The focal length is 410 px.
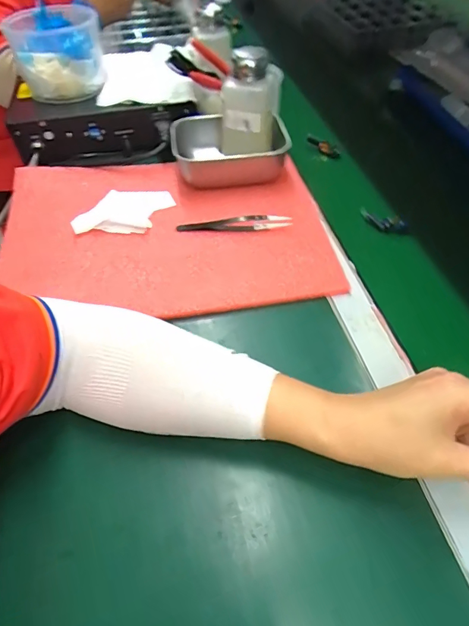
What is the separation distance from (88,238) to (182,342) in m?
0.218

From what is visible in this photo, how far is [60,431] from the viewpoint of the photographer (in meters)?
0.300

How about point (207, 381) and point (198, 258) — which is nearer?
point (207, 381)

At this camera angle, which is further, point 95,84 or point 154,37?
point 154,37

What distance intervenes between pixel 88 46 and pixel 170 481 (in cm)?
55.2

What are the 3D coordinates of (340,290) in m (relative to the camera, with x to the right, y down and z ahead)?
(0.103, -0.021, 0.399)

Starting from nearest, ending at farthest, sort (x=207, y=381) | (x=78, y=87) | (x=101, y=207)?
(x=207, y=381), (x=101, y=207), (x=78, y=87)

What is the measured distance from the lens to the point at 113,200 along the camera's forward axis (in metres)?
0.472

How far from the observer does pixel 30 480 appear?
0.286 metres

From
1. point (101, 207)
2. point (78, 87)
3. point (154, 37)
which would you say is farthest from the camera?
point (154, 37)

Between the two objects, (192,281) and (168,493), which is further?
(192,281)

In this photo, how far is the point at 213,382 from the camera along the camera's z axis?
0.277 meters

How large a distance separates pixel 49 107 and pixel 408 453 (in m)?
0.557

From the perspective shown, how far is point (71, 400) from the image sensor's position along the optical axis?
0.984ft

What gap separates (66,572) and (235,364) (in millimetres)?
175

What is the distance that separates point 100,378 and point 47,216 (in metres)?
0.275

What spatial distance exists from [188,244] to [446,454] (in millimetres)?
310

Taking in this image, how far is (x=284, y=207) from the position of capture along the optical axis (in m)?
0.479

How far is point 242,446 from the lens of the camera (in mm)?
294

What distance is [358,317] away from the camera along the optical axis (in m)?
0.382

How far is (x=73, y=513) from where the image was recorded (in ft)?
0.909

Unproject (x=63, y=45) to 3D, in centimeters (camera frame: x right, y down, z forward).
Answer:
(-20.6, -32.1, 50.5)

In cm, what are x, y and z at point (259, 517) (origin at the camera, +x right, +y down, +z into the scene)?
(1.7, 13.9, 27.3)
